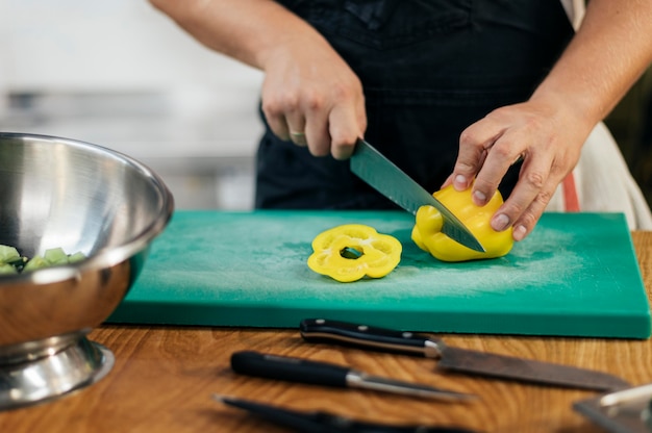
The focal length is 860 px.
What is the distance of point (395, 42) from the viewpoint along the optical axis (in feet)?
5.39

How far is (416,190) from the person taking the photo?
1.35m

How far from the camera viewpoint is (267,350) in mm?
1100

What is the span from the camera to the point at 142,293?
123 centimetres

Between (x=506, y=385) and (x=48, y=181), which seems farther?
(x=48, y=181)

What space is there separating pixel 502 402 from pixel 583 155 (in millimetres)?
1003

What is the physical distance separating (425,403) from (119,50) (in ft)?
7.34

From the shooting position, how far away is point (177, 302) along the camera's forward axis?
46.5 inches

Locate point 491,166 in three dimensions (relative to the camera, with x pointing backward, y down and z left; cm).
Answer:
(-126, -7, -24)

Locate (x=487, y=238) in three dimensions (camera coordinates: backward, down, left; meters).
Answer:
(-1.29, 0.03, -0.24)

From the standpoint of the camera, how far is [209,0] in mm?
1667

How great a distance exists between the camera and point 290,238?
144 cm

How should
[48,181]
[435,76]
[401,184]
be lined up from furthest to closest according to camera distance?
[435,76]
[401,184]
[48,181]

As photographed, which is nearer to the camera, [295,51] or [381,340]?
[381,340]

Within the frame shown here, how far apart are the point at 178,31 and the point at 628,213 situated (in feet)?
5.48

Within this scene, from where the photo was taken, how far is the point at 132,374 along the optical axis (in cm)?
102

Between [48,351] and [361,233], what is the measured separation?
1.84 ft

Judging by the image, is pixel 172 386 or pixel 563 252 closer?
pixel 172 386

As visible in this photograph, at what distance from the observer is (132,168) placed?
110 cm

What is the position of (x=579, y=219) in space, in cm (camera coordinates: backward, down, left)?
(-151, 0, -45)

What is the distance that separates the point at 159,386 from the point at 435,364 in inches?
12.8

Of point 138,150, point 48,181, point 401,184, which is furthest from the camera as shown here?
point 138,150

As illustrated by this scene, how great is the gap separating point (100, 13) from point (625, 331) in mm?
2241
